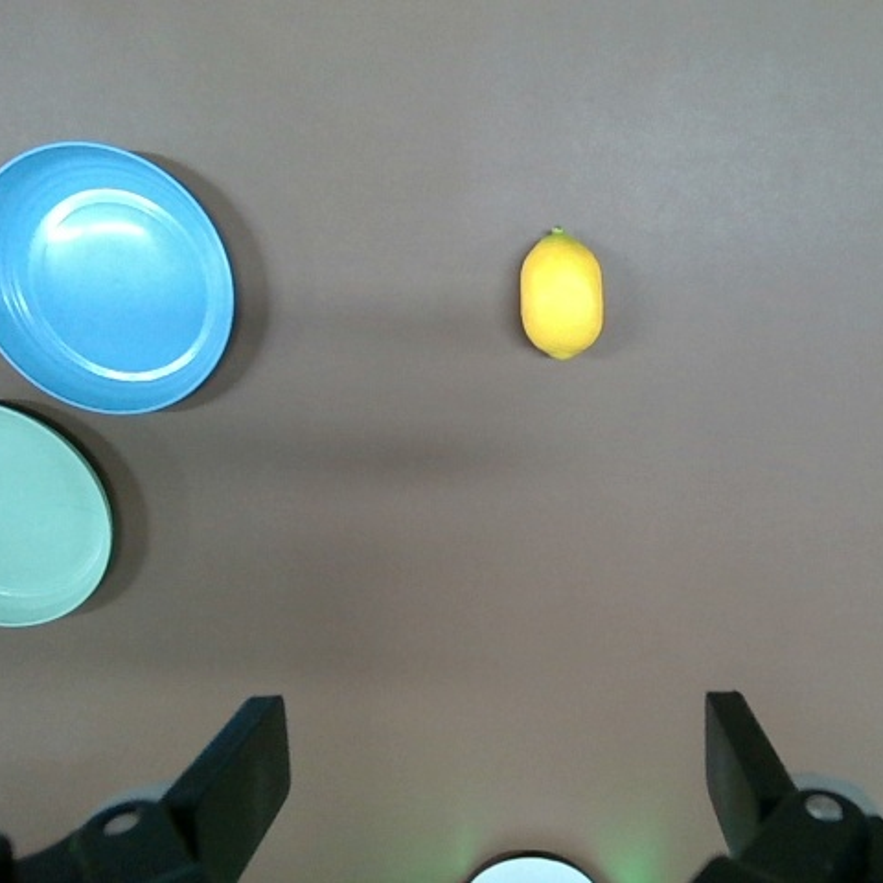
The real width of the lemon is roughly 5.6 cm.
In real life, the lemon is about 9.2 cm long.
